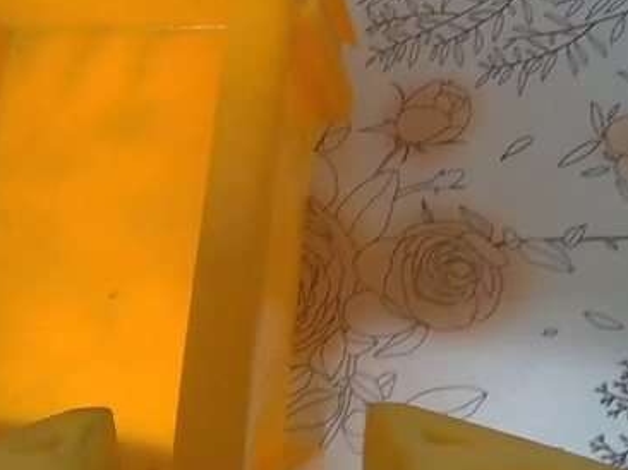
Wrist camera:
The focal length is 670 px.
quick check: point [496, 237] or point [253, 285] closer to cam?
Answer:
Point [253, 285]
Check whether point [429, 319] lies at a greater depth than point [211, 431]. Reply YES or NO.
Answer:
YES
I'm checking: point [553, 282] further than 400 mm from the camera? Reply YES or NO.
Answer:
NO
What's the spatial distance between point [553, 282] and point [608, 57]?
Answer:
56 mm
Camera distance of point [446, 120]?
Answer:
171 mm
